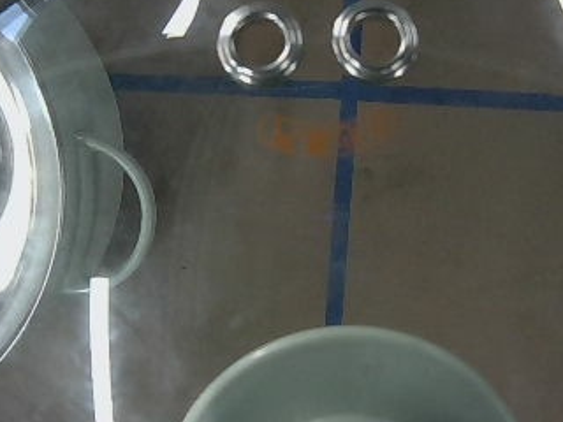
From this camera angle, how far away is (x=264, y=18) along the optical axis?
0.204m

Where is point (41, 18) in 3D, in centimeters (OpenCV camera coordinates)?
(-5.3, -4.2, 17.8)

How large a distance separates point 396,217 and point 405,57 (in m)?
0.248

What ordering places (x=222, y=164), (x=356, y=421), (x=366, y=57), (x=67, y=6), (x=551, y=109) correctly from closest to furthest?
(x=356, y=421) → (x=67, y=6) → (x=366, y=57) → (x=222, y=164) → (x=551, y=109)

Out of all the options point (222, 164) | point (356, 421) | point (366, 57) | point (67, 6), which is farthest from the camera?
point (222, 164)

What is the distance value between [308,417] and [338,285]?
1.001ft

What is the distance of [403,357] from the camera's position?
0.153m

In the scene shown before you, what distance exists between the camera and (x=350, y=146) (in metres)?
0.447

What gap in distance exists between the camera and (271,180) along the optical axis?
0.425m

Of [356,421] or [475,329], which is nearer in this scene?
[356,421]

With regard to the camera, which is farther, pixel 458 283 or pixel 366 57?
pixel 458 283

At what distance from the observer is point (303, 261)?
44.0cm

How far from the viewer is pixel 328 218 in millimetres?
447

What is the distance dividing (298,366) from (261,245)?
0.247 m

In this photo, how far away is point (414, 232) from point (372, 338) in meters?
0.318

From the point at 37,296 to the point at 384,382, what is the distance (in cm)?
26.6

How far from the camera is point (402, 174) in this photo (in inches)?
18.20

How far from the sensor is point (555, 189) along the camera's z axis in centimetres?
46.4

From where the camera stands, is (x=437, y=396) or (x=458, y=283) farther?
(x=458, y=283)

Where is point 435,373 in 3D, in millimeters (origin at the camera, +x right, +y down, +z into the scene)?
(29, 30, 153)

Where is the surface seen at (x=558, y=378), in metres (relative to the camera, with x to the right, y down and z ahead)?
(0.163, 0.099, 0.478)

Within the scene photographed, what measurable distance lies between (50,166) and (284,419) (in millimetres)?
224

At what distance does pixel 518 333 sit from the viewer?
0.473 meters
